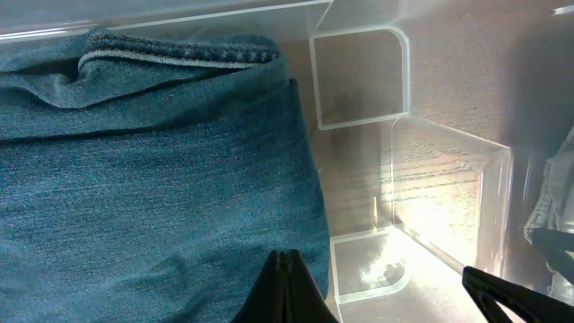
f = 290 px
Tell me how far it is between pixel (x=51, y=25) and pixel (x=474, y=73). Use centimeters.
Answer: They're about 32.0 cm apart.
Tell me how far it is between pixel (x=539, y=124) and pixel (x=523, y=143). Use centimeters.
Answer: They're about 2.1 cm apart.
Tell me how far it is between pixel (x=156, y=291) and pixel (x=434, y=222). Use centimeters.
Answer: They're about 24.2 cm apart.
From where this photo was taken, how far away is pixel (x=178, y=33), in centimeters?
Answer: The camera is 20.7 cm from pixel (x=178, y=33).
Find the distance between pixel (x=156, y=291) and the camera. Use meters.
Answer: I'd say 0.176 m.
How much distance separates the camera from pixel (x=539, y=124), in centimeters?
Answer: It's 26.0 cm away.
